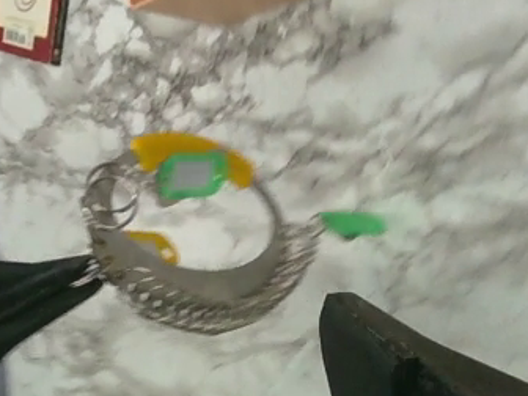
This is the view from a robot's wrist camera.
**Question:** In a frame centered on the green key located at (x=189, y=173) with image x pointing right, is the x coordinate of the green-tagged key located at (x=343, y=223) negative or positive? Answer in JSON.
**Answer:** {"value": "positive"}

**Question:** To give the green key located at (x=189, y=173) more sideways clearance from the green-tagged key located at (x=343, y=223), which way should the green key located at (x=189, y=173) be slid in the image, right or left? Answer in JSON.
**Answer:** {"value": "left"}

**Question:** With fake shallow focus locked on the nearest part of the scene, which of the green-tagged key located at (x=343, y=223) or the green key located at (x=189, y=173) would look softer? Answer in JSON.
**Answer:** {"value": "the green-tagged key"}

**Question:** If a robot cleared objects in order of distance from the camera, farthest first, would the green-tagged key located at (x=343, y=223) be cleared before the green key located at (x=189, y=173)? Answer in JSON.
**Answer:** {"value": "yes"}

